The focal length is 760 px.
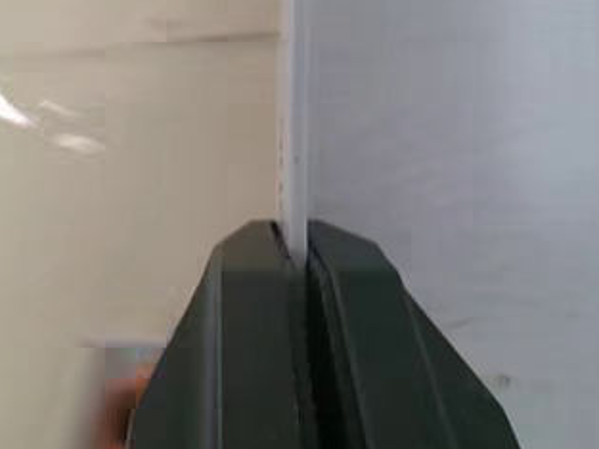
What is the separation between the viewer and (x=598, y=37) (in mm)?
128

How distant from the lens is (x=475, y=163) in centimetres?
11.9

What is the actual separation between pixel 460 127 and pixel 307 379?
63 millimetres

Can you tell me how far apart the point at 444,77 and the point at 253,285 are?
0.061 m

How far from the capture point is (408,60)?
12.1 cm

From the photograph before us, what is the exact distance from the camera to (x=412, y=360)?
0.069 m

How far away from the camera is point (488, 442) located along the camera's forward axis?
0.214ft

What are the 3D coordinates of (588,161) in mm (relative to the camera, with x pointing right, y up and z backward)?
(45, 10, -123)

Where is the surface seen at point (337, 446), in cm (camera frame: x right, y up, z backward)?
(0.3, -1.9, -6.6)

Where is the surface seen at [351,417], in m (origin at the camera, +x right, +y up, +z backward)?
(0.004, -0.016, -0.065)

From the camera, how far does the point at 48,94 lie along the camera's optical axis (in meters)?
0.289

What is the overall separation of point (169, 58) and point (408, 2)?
0.160m

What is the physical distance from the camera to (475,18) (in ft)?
0.407

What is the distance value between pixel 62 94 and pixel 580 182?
0.217 meters

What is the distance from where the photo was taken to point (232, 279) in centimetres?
7.6

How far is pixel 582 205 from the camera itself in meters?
0.122
